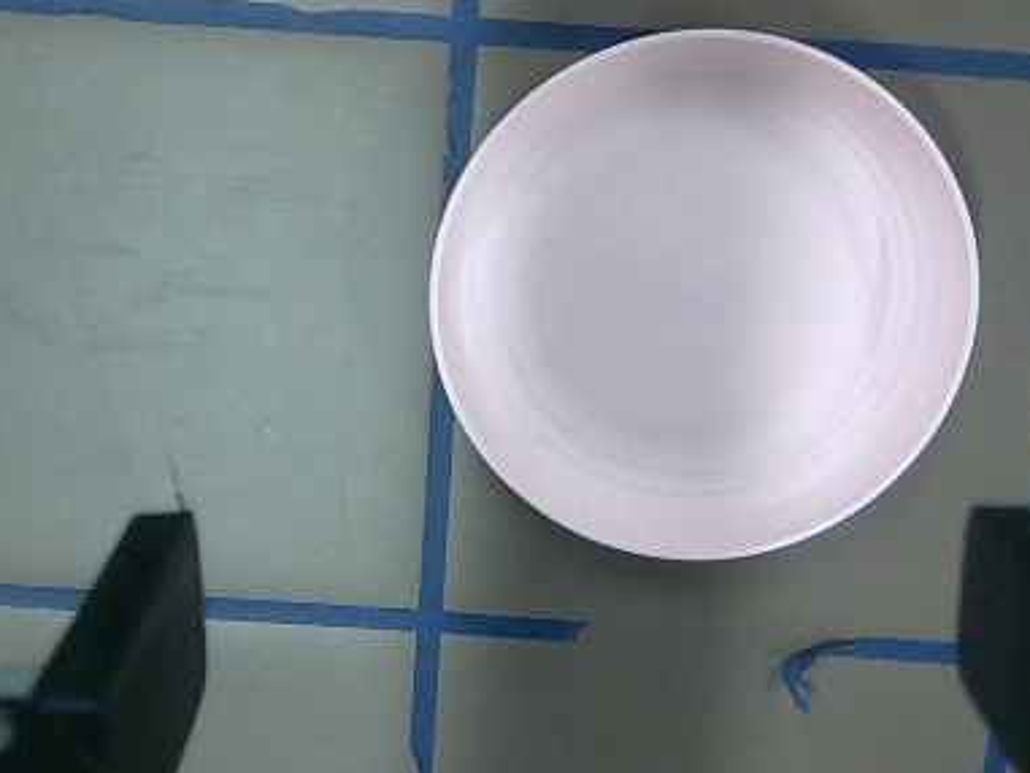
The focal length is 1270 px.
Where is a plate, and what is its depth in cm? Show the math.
Location: (701, 277)
Opposite edges: (431, 294), (977, 294)
Size in pixels = 977 - 431 = 546 px
True size ≈ 19.2 cm
Depth = focal length * true size / size in pixels = 1270 * 19.2 / 546 = 44.7 cm
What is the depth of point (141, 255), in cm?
46.3
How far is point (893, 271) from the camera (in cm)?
45.7
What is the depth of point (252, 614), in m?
0.502
